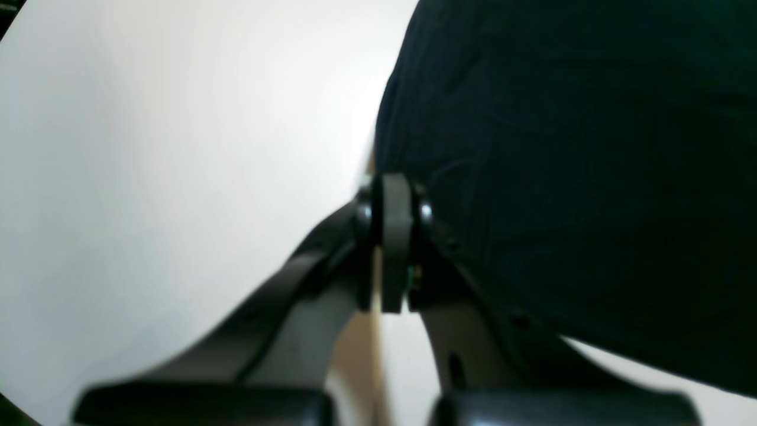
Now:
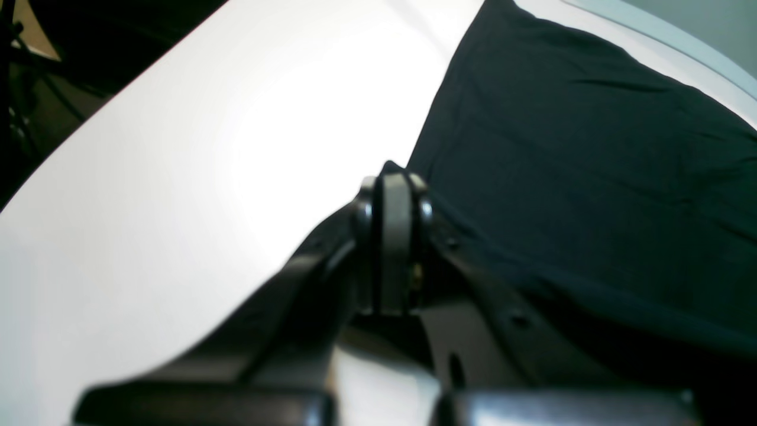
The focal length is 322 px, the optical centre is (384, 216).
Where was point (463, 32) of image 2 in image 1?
out of view
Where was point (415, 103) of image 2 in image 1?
out of view
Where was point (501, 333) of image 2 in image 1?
on the gripper
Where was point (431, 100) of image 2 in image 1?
out of view
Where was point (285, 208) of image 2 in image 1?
out of view
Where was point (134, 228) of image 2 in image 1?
out of view
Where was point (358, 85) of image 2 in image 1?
out of view
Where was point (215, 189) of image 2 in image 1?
out of view
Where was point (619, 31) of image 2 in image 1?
out of view
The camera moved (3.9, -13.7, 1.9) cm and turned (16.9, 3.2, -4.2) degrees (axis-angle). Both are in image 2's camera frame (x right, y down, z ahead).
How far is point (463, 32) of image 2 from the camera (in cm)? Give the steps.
Match in image 1: out of view, so can't triangulate
Depth by eye ≈ 35.7 cm
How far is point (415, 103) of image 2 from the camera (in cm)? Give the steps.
Match in image 1: out of view, so can't triangulate
Depth by eye ≈ 30.7 cm
